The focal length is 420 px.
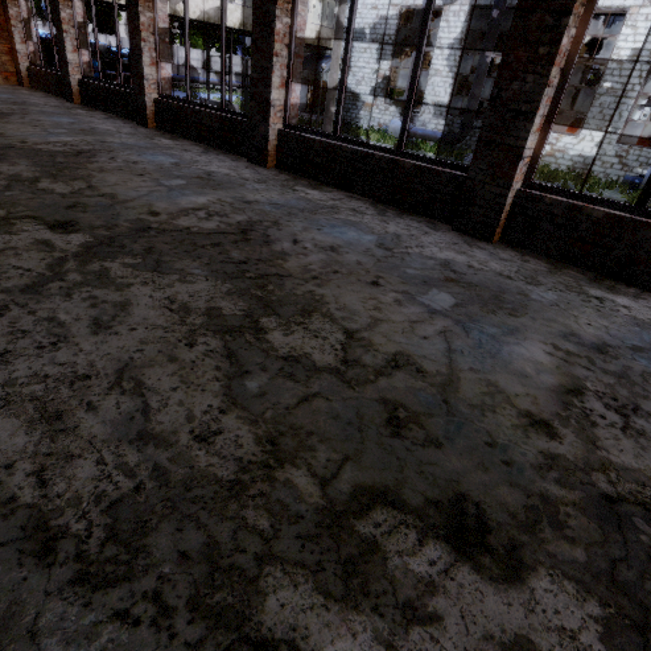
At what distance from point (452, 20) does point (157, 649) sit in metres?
29.0

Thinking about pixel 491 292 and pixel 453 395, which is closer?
pixel 453 395

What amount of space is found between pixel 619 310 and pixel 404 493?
3.49 metres

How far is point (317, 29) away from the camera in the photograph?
86.3 feet

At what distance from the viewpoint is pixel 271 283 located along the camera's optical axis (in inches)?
147

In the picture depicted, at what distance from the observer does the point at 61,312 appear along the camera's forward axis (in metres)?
2.89

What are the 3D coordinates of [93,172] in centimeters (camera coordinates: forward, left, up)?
(618, 345, 227)

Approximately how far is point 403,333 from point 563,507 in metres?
1.57

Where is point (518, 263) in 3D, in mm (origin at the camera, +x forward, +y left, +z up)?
(5065, -2276, 735)

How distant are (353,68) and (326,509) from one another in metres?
31.6

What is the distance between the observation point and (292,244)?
4.62m

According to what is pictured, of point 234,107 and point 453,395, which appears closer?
point 453,395

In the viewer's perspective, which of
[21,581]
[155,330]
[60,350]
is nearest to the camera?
[21,581]

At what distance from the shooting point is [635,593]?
1710mm

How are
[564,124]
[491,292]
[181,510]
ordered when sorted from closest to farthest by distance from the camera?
1. [181,510]
2. [491,292]
3. [564,124]

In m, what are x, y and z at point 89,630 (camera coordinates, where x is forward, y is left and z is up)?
(1.34, 0.76, -0.98)

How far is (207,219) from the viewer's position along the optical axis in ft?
16.4

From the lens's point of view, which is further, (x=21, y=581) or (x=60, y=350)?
(x=60, y=350)

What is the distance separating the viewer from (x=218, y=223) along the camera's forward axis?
491 cm

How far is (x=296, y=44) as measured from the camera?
24.1 feet

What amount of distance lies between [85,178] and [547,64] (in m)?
5.93

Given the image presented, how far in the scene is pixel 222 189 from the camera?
20.6ft

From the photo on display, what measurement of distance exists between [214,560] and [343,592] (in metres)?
0.50
